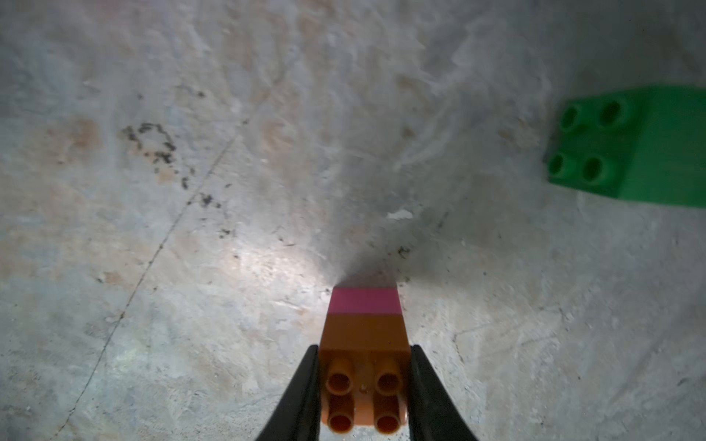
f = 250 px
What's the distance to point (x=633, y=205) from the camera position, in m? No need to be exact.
I'd estimate 0.11m.
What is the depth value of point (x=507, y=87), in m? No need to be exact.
0.10m.
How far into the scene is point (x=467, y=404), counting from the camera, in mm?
I'd say 141mm.
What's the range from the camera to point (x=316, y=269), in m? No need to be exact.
It's about 0.12m away.
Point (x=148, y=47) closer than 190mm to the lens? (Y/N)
Y.
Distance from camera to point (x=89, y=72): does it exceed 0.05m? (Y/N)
Y.
